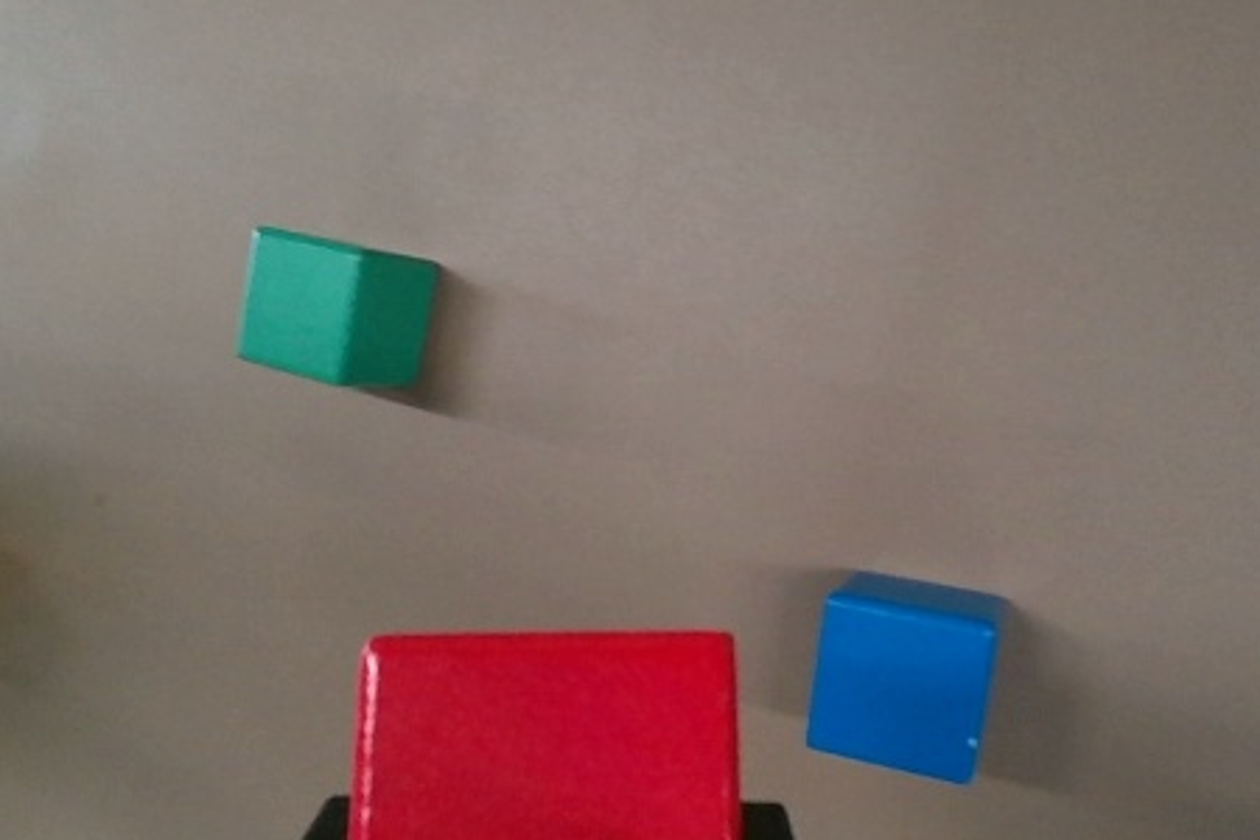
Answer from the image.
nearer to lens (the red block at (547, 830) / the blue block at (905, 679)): The red block.
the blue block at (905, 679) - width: 5.1 centimetres.
